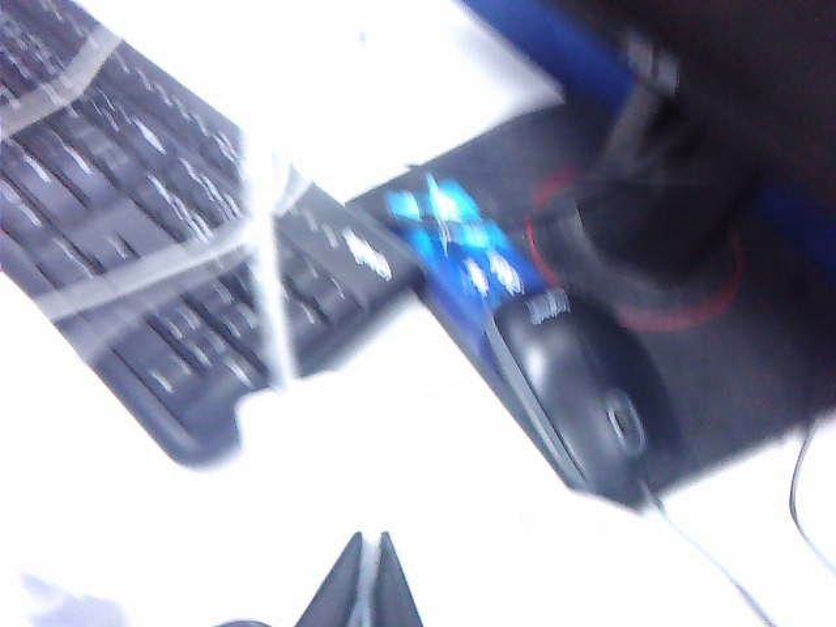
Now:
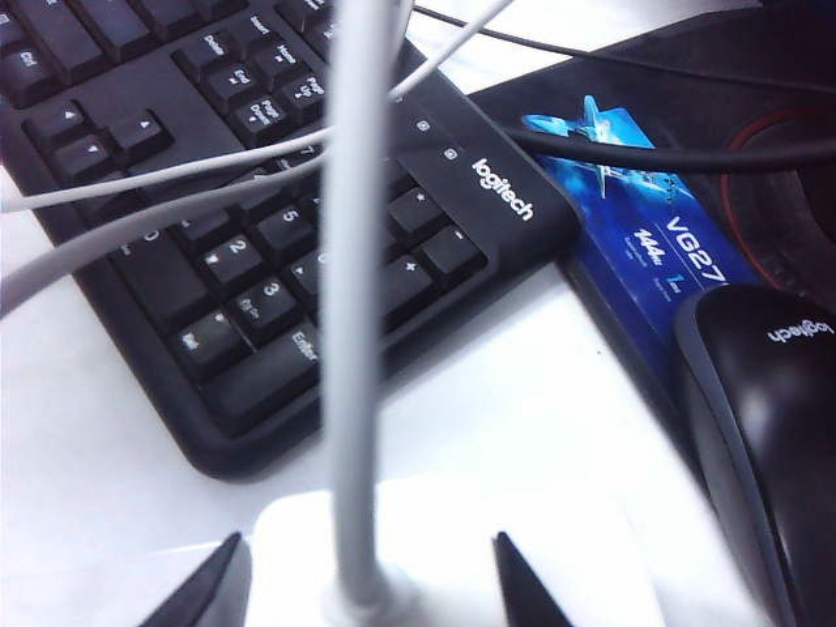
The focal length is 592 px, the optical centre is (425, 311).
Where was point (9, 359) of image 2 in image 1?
[44, 421]
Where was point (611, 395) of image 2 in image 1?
[460, 382]
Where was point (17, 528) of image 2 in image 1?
[62, 526]
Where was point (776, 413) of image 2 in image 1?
[543, 367]
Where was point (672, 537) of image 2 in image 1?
[504, 465]
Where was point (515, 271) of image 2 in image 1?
[381, 309]
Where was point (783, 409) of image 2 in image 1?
[546, 364]
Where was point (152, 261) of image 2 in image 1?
[136, 339]
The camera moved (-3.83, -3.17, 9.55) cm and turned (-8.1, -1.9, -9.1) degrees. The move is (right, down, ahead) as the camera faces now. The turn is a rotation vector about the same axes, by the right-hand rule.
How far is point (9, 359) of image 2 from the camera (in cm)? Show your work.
Same point in image 1: (44, 421)
Lens distortion: small
Without the rotation = (44, 421) rotated by (8.1, 1.9, 9.1) degrees = (69, 277)
Parallax in y = 277 - 359 = -82 px
Pixels from centre = 277 - 311 = -34 px
Depth = (focal length * move down - pixels from centre * move ahead) / parallax = (592 * (-3.17) - (-34) * 9.55) / (-82) = (-1876.64 - (-324.7)) / (-82) = -1551.94 / (-82) = 18.9 cm
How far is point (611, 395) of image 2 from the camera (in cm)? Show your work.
Same point in image 1: (460, 382)
Lens distortion: small
Without the rotation = (460, 382) rotated by (8.1, 1.9, 9.1) degrees = (474, 305)
Parallax in x = 474 - 611 = -137 px
Pixels from centre = 474 - 425 = 49 px
Depth = (focal length * move right - pixels from centre * move ahead) / parallax = (592 * (-3.83) - 49 * 9.55) / (-137) = (-2267.36 - 467.95) / (-137) = -2735.31 / (-137) = 20.0 cm
